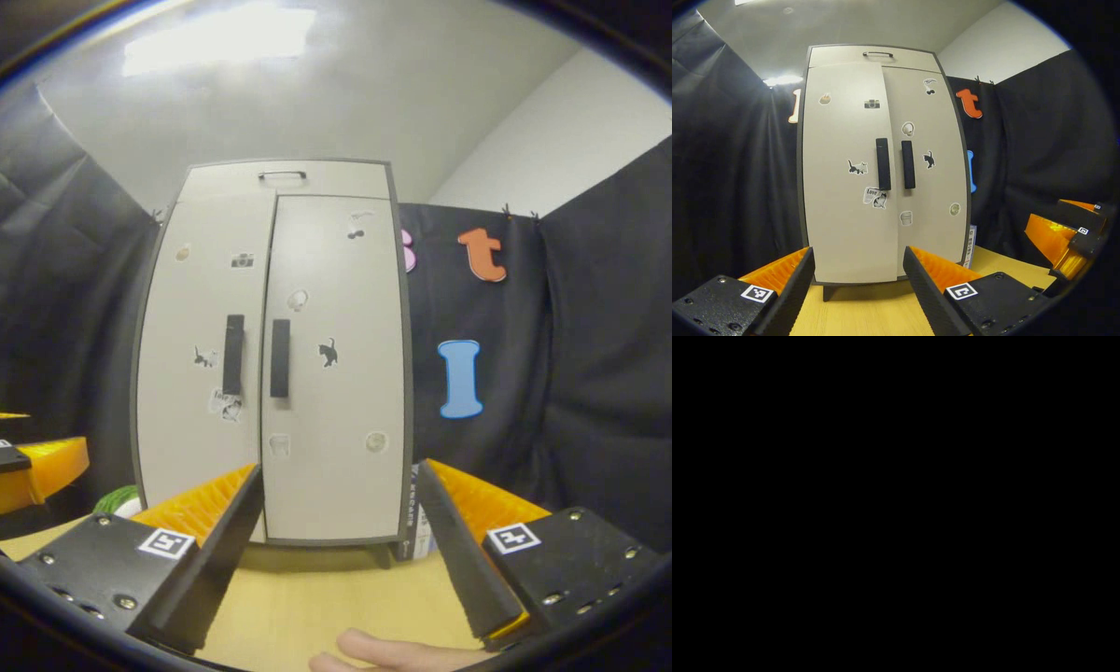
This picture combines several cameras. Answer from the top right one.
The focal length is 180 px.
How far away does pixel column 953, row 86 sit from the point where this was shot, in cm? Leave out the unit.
81.4
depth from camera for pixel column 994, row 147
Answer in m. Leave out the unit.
0.770
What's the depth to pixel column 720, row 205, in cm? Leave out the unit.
37.7
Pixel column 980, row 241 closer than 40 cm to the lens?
no
